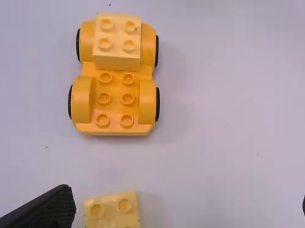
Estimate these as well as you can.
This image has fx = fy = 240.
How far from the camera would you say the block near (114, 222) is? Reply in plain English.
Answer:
In camera coordinates, the block near (114, 222) has a depth of 14.2 centimetres.
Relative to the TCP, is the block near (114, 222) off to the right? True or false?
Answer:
False.
